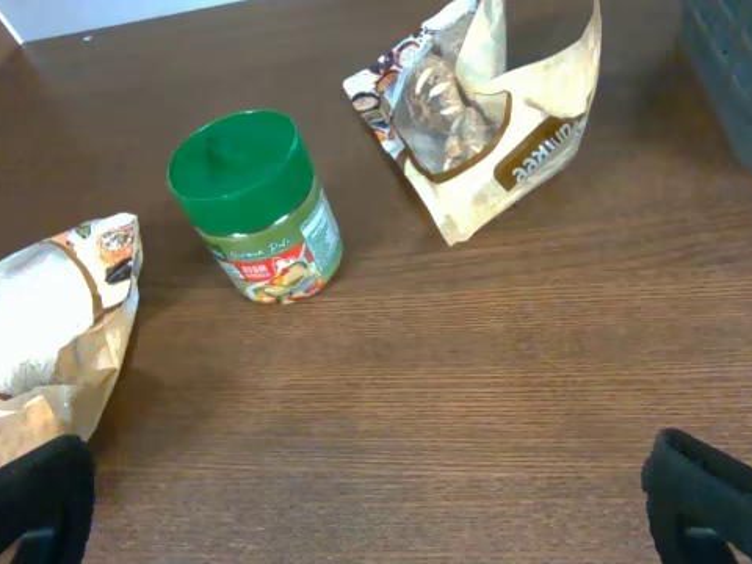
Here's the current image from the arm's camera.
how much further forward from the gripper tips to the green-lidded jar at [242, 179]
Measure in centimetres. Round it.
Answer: 15cm
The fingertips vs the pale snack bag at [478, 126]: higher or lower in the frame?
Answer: lower
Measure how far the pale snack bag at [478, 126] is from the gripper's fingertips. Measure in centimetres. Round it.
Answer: 24cm
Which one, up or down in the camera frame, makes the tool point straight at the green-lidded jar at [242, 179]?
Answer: up
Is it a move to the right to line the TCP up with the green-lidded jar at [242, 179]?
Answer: nope
